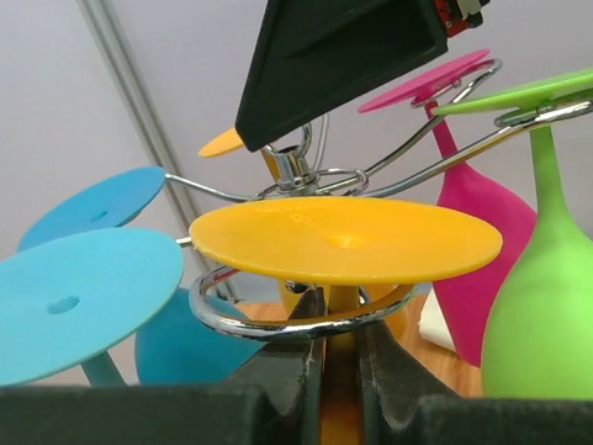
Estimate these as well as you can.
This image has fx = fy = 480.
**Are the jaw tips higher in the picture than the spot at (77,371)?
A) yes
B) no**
A)

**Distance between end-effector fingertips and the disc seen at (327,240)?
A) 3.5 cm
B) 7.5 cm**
A)

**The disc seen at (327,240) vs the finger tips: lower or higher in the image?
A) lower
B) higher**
B)

